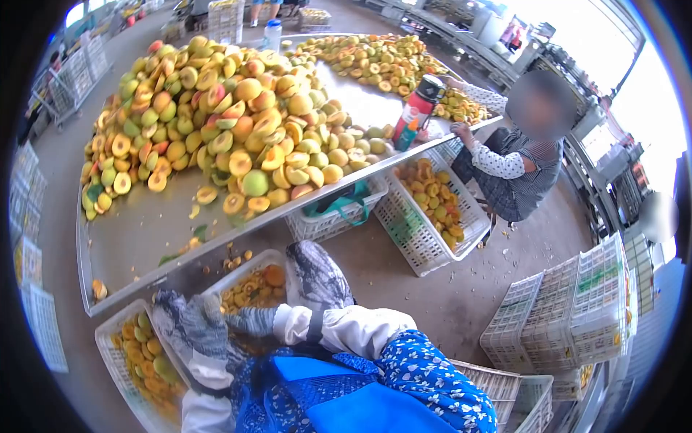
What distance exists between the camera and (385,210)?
1.056 meters

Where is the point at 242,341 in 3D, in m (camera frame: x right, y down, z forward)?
(-0.325, 0.394, 0.567)

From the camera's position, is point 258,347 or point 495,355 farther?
point 495,355

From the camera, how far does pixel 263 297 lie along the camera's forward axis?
1.990 feet

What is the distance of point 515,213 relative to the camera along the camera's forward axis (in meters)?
0.887

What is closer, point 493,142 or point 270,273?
point 270,273

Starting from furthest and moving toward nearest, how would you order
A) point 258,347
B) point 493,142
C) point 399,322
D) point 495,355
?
point 493,142, point 495,355, point 258,347, point 399,322

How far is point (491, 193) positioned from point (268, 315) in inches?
43.03

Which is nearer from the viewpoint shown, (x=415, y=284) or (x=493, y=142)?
(x=415, y=284)

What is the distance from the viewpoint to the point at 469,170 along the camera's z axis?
983mm

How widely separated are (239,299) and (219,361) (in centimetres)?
33.2

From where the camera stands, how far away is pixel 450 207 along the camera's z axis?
103.2cm

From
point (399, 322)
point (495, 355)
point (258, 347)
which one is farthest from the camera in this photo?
point (495, 355)

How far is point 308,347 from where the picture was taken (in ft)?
1.221

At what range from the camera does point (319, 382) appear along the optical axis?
0.234 meters

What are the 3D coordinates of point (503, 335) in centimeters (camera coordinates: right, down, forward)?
(74.6, 58.1, 75.2)

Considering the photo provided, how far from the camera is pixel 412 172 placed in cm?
101.8

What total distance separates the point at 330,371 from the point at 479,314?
41.97 inches

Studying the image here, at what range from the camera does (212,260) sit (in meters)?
0.855

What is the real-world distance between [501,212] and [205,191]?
49.12 inches

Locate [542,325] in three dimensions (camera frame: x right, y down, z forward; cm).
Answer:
(81.2, 46.8, 56.8)

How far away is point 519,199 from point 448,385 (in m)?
1.037

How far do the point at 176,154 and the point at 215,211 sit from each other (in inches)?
9.62
